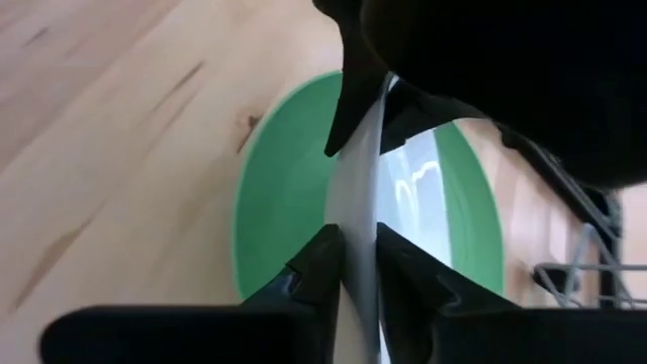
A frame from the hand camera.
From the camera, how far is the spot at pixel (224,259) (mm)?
about 206 mm
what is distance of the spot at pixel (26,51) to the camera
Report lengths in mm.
about 174 mm
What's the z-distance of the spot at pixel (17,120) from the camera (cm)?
about 16.5 cm
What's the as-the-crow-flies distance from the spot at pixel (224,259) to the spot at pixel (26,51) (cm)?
about 15.6 cm
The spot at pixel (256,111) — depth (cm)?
about 24.2 cm
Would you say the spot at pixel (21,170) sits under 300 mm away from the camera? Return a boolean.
true
